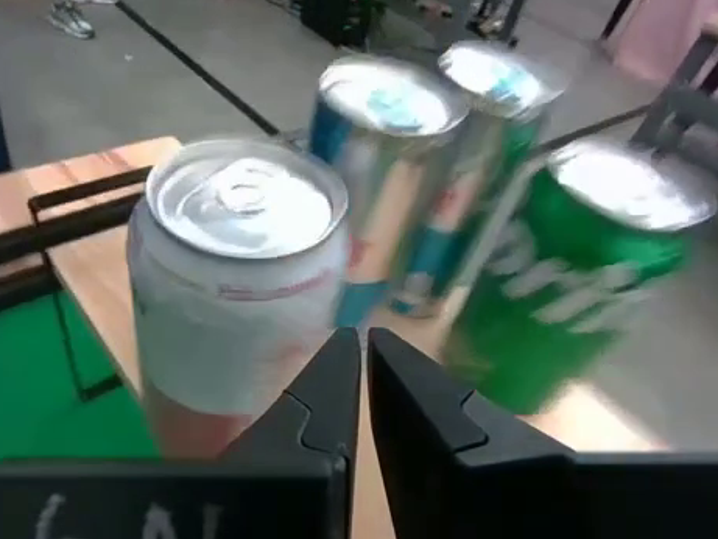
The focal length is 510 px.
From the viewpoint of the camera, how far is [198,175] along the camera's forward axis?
13.7cm

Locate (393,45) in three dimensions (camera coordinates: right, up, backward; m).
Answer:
(0.215, 1.441, -3.264)

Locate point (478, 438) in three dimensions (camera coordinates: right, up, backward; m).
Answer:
(0.014, -0.021, -0.063)

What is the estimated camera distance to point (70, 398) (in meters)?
0.356

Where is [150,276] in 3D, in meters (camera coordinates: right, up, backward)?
(-0.055, -0.002, -0.130)

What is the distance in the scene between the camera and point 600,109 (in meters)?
3.308

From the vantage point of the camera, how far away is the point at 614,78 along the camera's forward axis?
12.455ft

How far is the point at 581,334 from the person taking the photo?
0.205 m

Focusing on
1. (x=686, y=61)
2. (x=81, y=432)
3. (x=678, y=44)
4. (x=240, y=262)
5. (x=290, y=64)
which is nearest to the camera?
(x=240, y=262)

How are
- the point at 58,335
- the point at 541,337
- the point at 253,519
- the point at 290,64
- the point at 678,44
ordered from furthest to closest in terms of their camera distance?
the point at 678,44 → the point at 290,64 → the point at 58,335 → the point at 541,337 → the point at 253,519

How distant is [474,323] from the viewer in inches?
9.23

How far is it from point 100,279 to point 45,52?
275.3cm

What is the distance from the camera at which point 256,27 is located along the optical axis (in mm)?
3129

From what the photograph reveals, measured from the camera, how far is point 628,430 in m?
0.264

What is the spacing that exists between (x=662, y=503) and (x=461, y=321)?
0.684 ft

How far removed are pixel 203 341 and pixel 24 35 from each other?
310.6 cm

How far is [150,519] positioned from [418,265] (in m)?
0.231

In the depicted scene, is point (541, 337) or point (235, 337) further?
point (541, 337)

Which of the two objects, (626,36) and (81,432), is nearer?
(81,432)

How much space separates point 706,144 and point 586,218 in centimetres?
290.8

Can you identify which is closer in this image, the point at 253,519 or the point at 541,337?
the point at 253,519

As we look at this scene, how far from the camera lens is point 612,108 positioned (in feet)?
11.065

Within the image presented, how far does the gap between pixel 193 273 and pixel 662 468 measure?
0.360 feet
